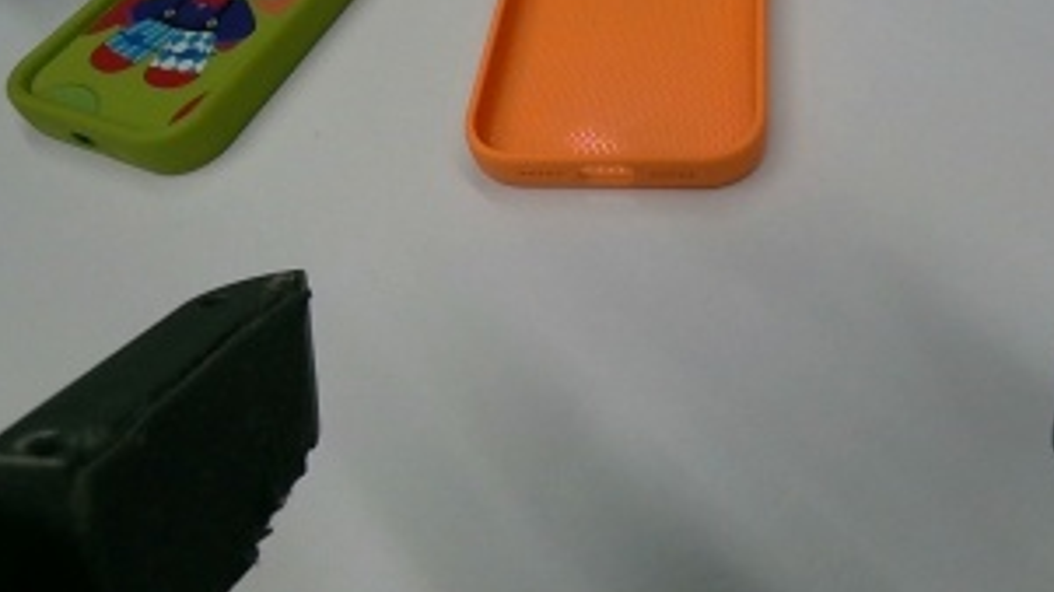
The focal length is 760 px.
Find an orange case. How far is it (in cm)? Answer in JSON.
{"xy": [628, 1], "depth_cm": 21.7}
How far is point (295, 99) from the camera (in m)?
0.218
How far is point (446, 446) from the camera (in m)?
0.154
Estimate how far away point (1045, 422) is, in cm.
13.9
